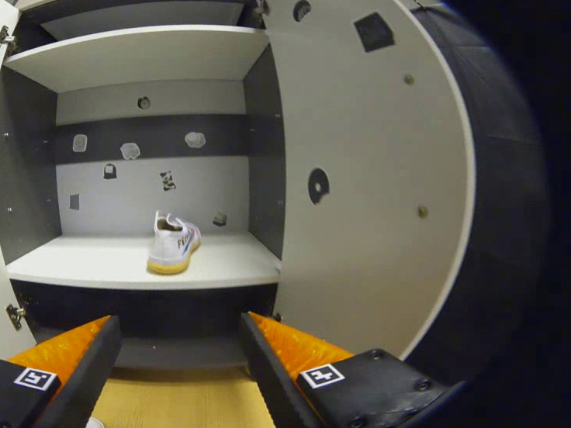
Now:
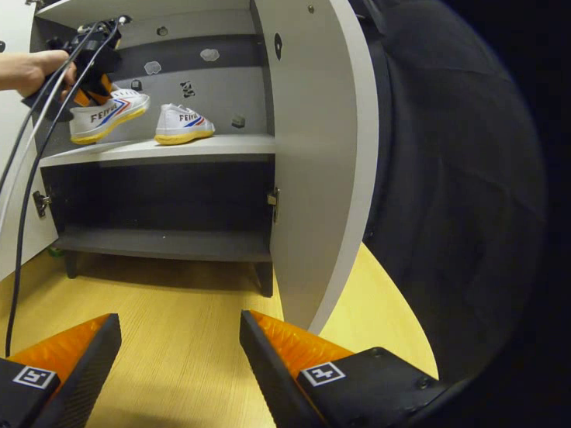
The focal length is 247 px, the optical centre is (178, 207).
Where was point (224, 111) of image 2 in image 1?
[206, 208]
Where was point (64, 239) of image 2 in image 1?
hidden
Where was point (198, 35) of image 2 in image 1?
[185, 112]
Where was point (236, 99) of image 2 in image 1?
[219, 195]
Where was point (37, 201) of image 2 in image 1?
[11, 313]
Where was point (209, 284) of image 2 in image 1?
[199, 380]
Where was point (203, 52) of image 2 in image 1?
[188, 135]
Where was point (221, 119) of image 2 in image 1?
[203, 217]
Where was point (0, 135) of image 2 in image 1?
out of view
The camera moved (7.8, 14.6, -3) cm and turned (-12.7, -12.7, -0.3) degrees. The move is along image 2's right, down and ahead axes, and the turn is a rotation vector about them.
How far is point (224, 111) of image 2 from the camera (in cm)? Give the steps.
In image 1: (206, 208)
Lens distortion: too large to triangulate
Depth ≈ 57.9 cm
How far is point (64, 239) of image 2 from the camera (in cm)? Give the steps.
In image 1: hidden, so can't triangulate
Depth ≈ 51.9 cm
